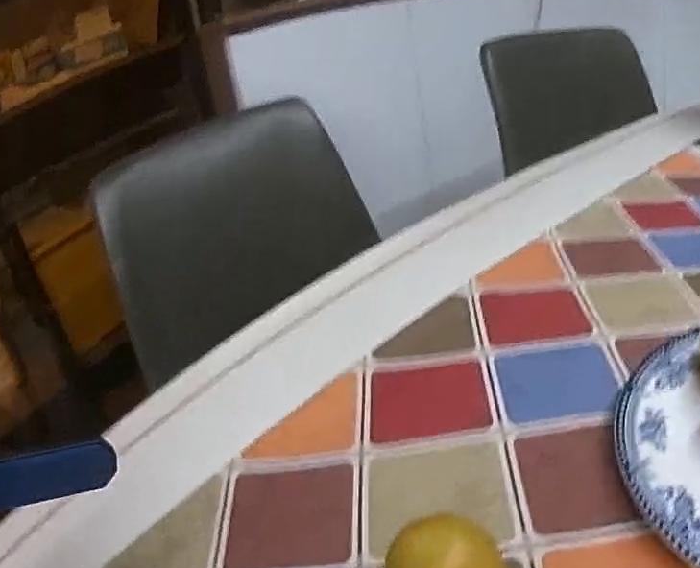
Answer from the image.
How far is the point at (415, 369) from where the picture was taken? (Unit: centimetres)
I'd say 35.8 cm.
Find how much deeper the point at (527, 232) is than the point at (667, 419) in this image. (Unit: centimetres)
About 24.2 cm.
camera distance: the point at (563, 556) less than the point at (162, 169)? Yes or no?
Yes.
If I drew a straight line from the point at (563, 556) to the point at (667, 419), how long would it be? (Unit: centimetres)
Somewhere around 9.5 cm.
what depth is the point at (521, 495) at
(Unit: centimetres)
25.1 cm or so.
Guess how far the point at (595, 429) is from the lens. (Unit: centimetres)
Somewhere near 27.6 cm.
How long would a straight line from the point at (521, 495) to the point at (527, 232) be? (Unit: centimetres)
About 29.5 cm apart.
